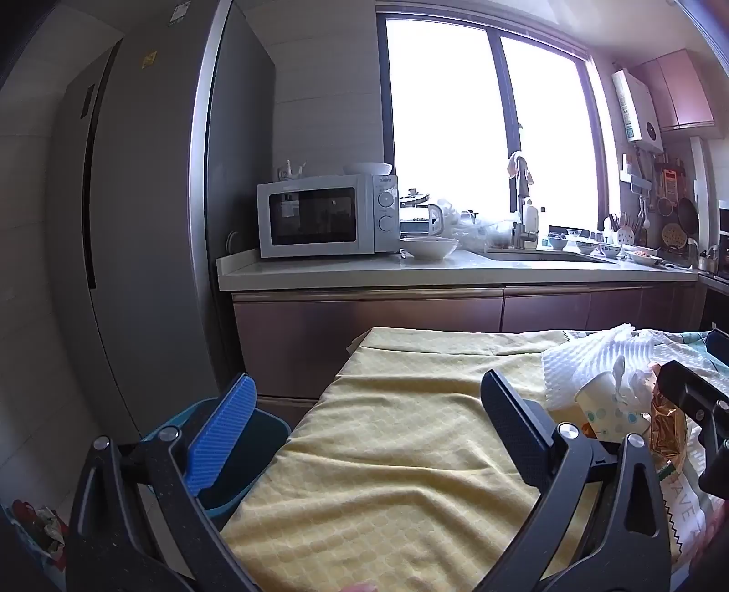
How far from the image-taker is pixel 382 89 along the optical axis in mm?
1098

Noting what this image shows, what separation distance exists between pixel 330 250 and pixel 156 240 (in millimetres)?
522

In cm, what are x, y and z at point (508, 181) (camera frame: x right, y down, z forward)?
(72.8, -59.0, 124.0)

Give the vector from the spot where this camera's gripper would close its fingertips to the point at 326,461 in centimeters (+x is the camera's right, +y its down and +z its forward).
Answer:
(-3.6, 11.1, 8.1)

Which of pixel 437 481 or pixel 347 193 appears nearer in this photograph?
pixel 437 481

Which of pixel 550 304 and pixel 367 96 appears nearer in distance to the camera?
pixel 550 304

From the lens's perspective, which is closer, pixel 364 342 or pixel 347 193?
pixel 364 342

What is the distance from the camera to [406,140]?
121.6 cm

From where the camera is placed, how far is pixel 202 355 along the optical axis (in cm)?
64.1

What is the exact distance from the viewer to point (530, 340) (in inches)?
16.53

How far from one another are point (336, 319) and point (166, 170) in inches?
23.67

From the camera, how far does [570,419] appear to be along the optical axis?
9.05 inches

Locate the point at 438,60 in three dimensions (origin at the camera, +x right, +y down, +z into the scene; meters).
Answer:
(0.381, -1.263, 1.081)

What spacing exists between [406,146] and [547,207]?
0.846 metres

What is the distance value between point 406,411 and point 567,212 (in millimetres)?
1613

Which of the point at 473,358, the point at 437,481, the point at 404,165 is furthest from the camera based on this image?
the point at 404,165

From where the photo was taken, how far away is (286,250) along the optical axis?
2.849ft

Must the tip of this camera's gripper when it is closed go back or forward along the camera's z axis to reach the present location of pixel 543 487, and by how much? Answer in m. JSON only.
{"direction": "back", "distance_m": 0.078}

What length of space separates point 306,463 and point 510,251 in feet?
3.839

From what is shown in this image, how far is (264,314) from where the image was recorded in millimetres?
705

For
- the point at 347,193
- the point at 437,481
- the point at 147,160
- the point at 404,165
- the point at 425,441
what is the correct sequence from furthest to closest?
the point at 404,165 > the point at 347,193 > the point at 147,160 > the point at 425,441 > the point at 437,481

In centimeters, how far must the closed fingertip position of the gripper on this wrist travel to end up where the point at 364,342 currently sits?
33.2

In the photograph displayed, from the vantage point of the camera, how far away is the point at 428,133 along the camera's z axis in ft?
3.945

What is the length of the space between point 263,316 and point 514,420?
0.709 meters

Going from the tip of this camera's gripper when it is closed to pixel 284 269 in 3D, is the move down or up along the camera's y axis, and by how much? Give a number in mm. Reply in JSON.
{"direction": "up", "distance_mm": 101}

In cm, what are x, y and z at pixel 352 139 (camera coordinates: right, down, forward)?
(-6.6, -69.0, 110.9)

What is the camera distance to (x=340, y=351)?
72.4 cm
